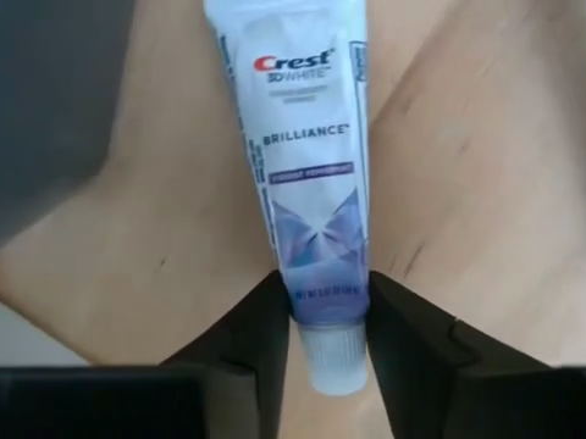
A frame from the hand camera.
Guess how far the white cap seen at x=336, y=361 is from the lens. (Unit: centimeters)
The depth is 9.7 centimeters.
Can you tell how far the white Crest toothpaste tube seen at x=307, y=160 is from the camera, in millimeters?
Around 83 millimeters.
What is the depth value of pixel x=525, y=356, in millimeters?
61 millimeters.
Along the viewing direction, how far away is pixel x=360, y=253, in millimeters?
It's about 90 millimeters away.
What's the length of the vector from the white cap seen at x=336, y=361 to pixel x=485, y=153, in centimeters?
Best guess: 6.6 centimeters.
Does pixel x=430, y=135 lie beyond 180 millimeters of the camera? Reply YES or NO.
NO
